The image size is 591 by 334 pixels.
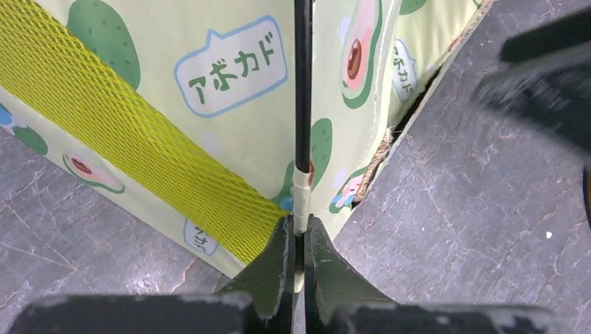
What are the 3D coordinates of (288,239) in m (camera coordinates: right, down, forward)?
(-0.002, 0.022, 0.116)

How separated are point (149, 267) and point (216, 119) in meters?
0.170

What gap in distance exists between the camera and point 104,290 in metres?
0.257

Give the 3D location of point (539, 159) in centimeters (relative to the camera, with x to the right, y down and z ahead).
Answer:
(23.8, -0.7, 36.4)

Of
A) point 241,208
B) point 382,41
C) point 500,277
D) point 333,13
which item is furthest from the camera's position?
point 500,277

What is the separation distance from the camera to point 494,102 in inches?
6.45

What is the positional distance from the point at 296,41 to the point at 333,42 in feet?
0.087

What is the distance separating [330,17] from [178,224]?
172 millimetres

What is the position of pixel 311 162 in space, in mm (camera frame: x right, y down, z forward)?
(5, -2, 126)

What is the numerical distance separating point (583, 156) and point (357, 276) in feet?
0.397

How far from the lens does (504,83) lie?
0.518 ft

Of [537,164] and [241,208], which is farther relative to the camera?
[537,164]

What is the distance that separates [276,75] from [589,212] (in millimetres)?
394

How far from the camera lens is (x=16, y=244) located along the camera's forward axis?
249 millimetres

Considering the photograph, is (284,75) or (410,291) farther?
(410,291)

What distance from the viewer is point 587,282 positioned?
35.6 cm

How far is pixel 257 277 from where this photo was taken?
87 mm

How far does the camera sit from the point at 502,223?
342 millimetres

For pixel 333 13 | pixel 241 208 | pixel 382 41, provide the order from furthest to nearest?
pixel 241 208 > pixel 382 41 > pixel 333 13

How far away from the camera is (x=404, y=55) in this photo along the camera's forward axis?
0.955 ft

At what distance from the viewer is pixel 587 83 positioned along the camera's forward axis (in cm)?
14.1

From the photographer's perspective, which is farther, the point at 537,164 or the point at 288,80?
the point at 537,164

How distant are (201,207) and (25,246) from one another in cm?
15.2
